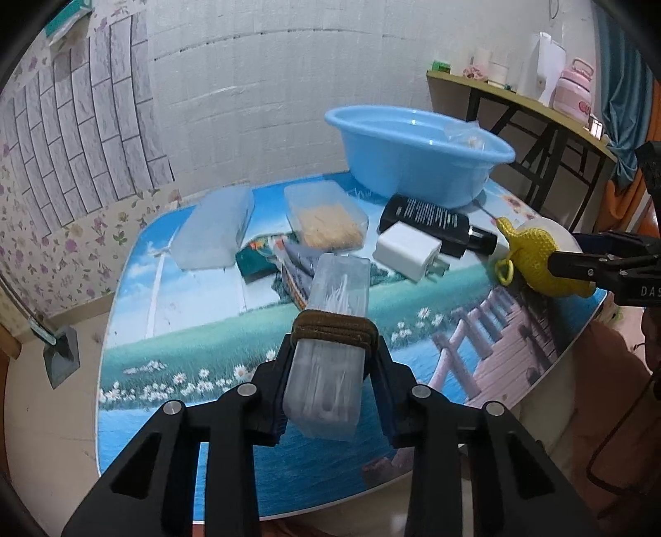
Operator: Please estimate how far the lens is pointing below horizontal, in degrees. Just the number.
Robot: 44
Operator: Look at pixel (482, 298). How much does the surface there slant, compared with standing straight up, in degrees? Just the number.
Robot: 90
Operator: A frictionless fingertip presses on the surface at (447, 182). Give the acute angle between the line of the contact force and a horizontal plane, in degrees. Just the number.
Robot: 16
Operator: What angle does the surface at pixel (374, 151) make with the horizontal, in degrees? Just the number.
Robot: 68
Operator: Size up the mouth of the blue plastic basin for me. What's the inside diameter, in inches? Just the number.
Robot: 9.4
